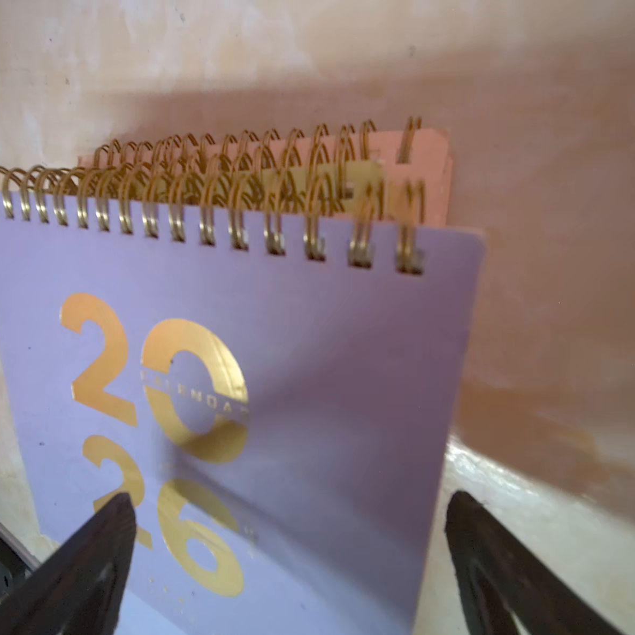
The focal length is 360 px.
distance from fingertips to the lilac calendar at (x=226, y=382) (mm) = 38
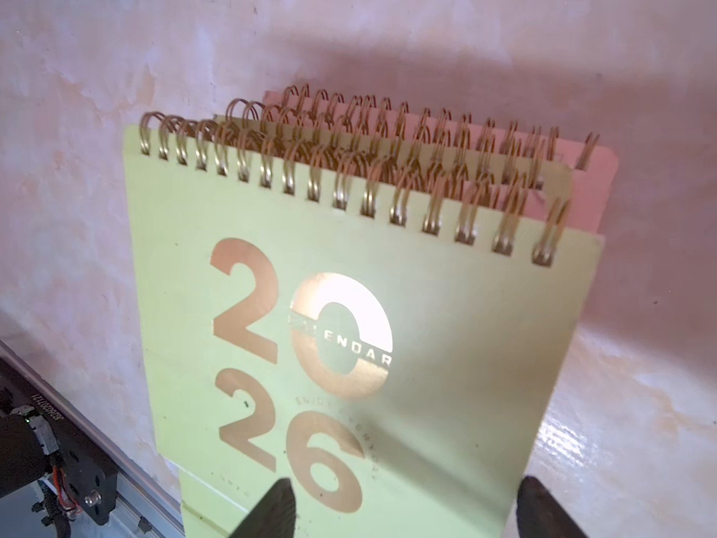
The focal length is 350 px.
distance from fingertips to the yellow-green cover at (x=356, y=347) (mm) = 41
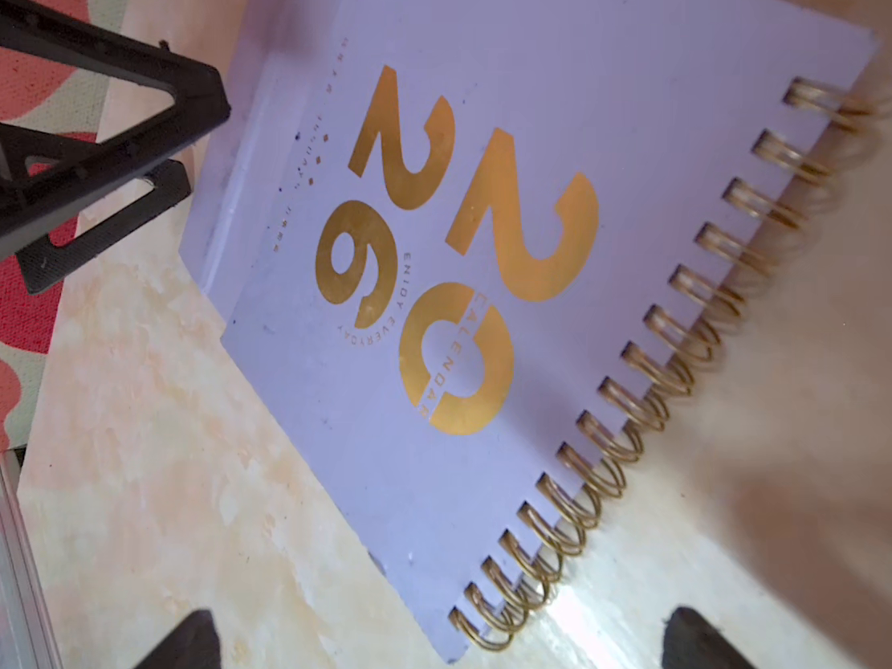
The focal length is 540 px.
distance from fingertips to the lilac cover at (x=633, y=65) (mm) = 112
